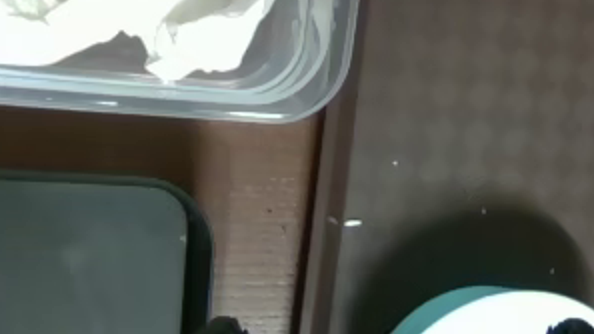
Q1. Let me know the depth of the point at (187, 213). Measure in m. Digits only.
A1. 0.268

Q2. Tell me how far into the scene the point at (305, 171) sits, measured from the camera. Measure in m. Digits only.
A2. 0.273

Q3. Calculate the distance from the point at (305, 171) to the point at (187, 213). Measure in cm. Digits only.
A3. 4.9

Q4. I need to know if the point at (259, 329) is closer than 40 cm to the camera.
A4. yes

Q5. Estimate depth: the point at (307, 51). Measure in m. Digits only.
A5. 0.263

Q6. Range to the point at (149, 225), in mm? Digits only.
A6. 267

